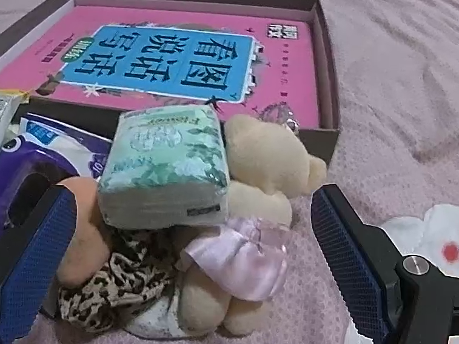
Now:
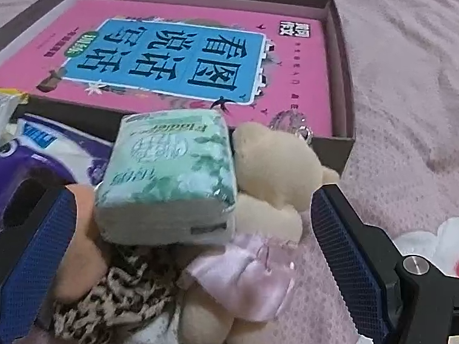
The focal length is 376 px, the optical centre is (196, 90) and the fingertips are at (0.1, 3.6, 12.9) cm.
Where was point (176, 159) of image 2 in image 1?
[172, 148]
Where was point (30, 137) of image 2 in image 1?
[33, 134]
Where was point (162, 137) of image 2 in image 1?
[158, 129]
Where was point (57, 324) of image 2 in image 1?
[62, 308]
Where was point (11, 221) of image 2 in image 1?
[15, 216]
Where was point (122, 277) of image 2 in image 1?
[123, 262]
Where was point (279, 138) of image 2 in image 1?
[268, 130]
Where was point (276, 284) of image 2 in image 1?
[269, 266]
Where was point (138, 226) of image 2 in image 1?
[138, 211]
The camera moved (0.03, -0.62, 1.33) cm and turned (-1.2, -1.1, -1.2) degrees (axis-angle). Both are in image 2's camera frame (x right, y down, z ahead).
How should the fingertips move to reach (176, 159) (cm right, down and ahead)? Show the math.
In image 1: (172, 148)
Lens distortion: small
With the camera's turn undone = (172, 148) rotated by (1.2, 1.1, 1.2) degrees = (178, 139)
Disparity in y = 139 - 159 = -20 px
Pixels from centre = 139 - 90 = 49 px
Depth = (focal length * move down - pixels from centre * move ahead) / disparity = (376 * (-0.62) - 49 * 1.33) / (-20) = (-233.12 - 65.17) / (-20) = -298.29 / (-20) = 14.9 cm
Right of the camera = (x - centre x) * depth / focal length = (176 - 196) * 14.9 / 376 = -0.8 cm
Down from the camera = (y - centre y) * depth / focal length = (159 - 90) * 14.9 / 376 = 2.7 cm
Offset = (right, down, depth) - fingertips = (-0.8, 2.7, 14.9) - (0.1, 3.6, 12.9) = (-0.9, -0.9, 2.0) cm
Is that point where the fingertips would close? no
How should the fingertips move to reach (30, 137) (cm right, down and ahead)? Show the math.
In image 1: (33, 134)
Lens distortion: noticeable, but triangulation still works here
With the camera's turn undone = (33, 134) rotated by (1.2, 1.1, 1.2) degrees = (41, 122)
Disparity in y = 122 - 137 = -15 px
Pixels from centre = 122 - 90 = 32 px
Depth = (focal length * move down - pixels from centre * move ahead) / disparity = (376 * (-0.62) - 32 * 1.33) / (-15) = (-233.12 - 42.56) / (-15) = -275.68 / (-15) = 18.4 cm
Right of the camera ≈ -8.8 cm
Down from the camera ≈ 2.5 cm
Offset = (right, down, depth) - fingertips = (-8.8, 2.5, 18.4) - (0.1, 3.6, 12.9) = (-8.9, -1.1, 5.5) cm
Is that point where the fingertips would close? no
